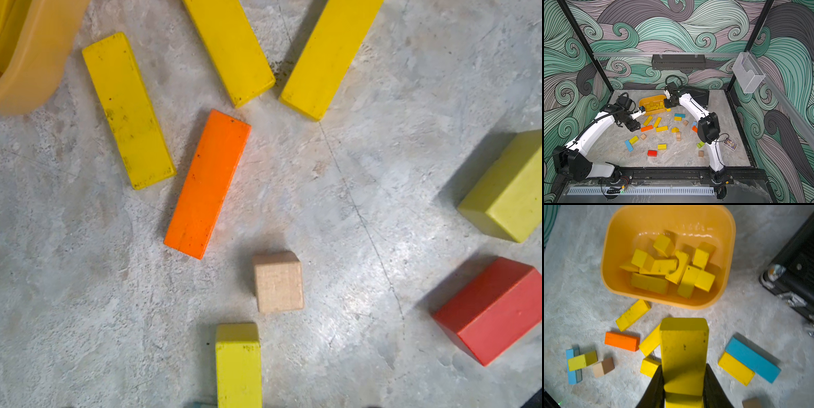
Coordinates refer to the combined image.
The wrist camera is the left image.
[INFO] approx. length of the orange bar at pixel (207, 183): 88 millimetres
